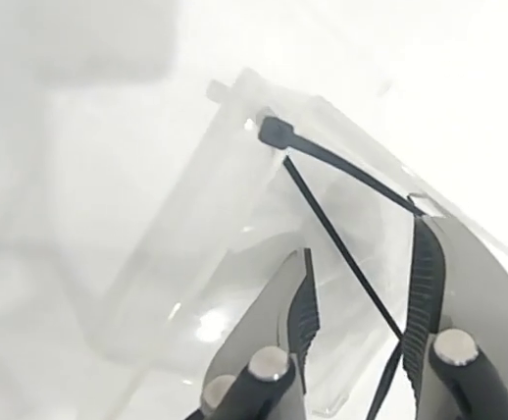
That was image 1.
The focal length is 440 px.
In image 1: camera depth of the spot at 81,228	123 mm
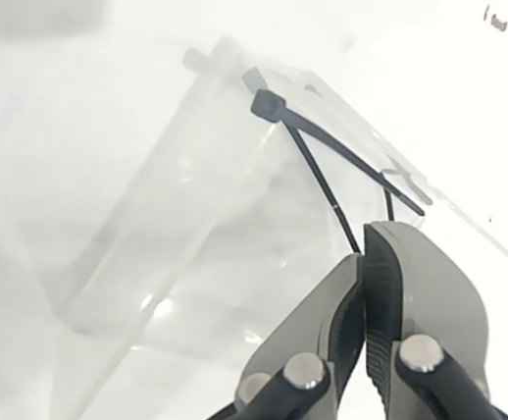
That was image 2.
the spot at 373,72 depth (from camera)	131 mm
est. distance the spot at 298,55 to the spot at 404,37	35 mm
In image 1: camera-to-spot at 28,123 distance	114 mm
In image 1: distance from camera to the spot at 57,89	113 mm
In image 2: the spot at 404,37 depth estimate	129 mm
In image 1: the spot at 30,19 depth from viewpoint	108 mm
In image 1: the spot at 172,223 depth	127 mm
